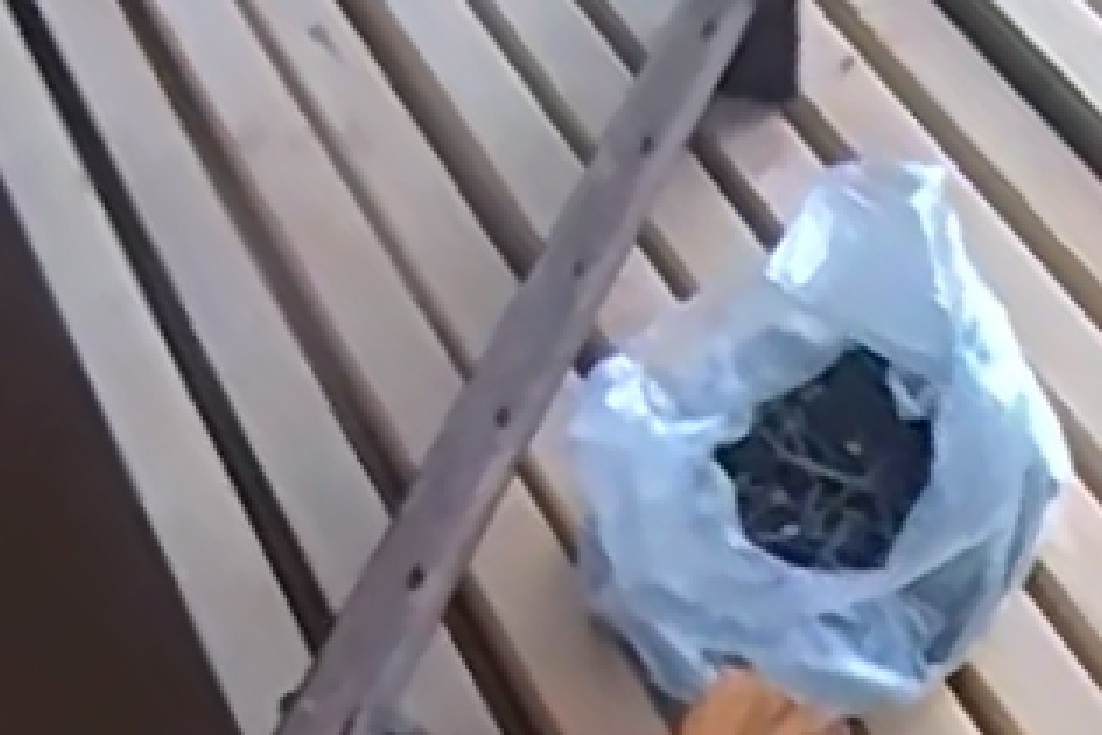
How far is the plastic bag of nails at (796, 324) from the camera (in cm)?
69.7
